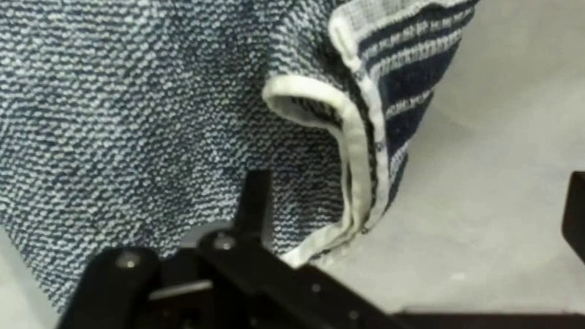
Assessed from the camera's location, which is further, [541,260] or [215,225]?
[541,260]

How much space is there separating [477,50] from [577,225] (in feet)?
0.370

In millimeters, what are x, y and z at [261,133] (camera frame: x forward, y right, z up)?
(220, -12, 13)

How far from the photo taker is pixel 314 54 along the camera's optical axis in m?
0.189

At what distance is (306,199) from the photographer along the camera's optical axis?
23.2 centimetres

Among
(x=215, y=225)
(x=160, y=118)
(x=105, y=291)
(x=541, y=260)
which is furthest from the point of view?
(x=541, y=260)

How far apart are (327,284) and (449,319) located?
0.074ft

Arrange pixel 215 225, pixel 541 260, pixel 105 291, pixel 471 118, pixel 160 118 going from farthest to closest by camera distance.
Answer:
pixel 541 260
pixel 471 118
pixel 215 225
pixel 160 118
pixel 105 291

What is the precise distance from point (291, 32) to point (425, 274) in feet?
0.507

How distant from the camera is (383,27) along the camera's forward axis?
192mm

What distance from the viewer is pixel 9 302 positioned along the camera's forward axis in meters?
0.253

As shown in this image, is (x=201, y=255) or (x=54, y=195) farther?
(x=54, y=195)

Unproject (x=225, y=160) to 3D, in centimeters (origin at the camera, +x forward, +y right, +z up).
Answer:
(22.3, -2.7, 0.2)

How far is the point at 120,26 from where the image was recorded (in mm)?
188

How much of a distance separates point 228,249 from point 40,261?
13.5 centimetres

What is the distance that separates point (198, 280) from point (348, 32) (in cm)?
10.6

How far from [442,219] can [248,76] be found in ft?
0.416

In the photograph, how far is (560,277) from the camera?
295 mm

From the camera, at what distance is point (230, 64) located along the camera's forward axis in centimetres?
20.6

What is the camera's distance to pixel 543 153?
264mm

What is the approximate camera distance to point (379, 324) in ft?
0.278

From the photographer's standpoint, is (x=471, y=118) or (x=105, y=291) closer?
(x=105, y=291)

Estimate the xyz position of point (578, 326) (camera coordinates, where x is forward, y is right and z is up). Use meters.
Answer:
(0.092, 0.049, -0.028)
